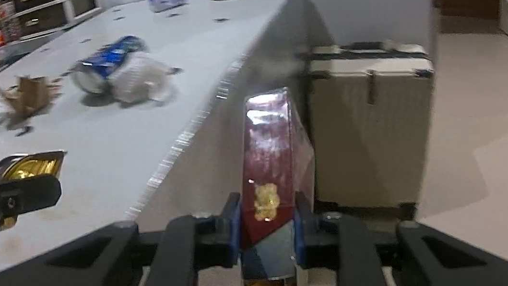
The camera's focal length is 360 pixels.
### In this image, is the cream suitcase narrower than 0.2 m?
no

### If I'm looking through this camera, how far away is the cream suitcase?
0.924 m, roughly.

